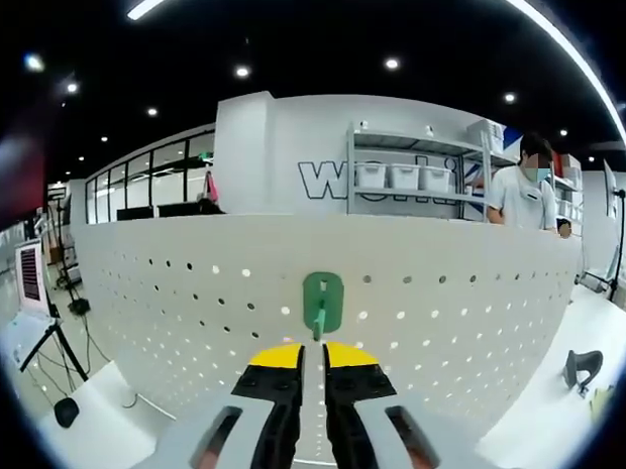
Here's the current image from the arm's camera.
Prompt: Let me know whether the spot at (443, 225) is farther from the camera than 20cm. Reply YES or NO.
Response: NO

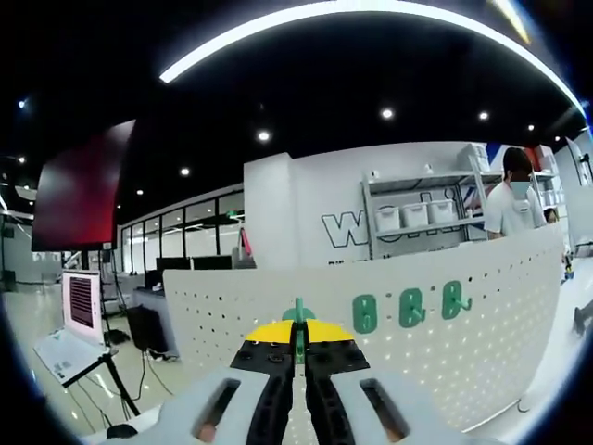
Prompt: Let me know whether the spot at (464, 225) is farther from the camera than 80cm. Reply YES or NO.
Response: YES

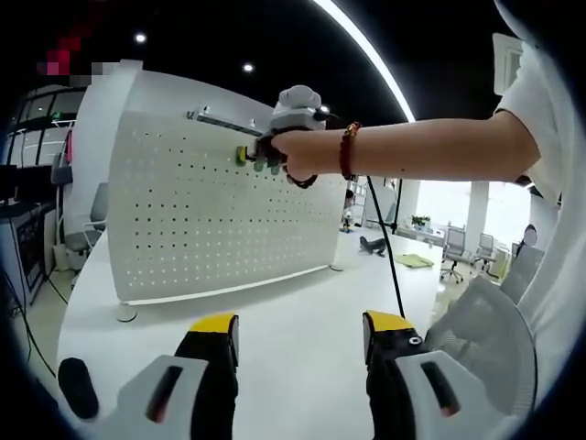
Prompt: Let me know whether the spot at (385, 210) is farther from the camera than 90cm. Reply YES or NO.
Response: YES

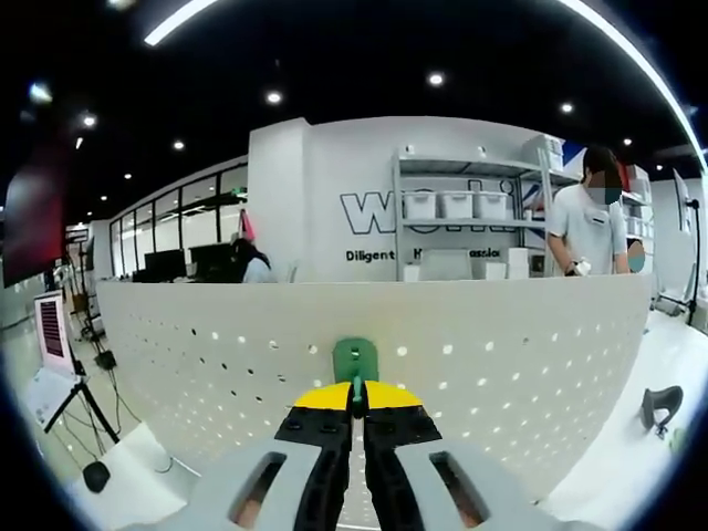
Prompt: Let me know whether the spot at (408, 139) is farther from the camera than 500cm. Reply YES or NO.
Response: NO

